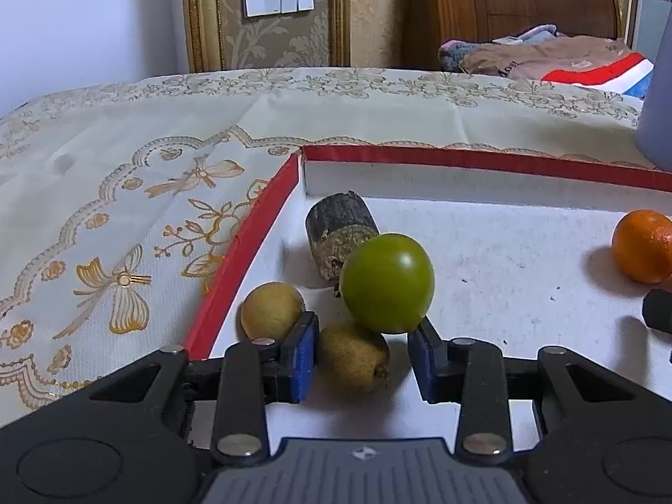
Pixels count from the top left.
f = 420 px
### Need the closer of the green tomato and the red-rimmed white tray to the camera. Reply in plain English.
The green tomato is in front.

### Ignore everything else; how wide is the green tomato? Reply in plain English.
I'd estimate 3.2 cm.

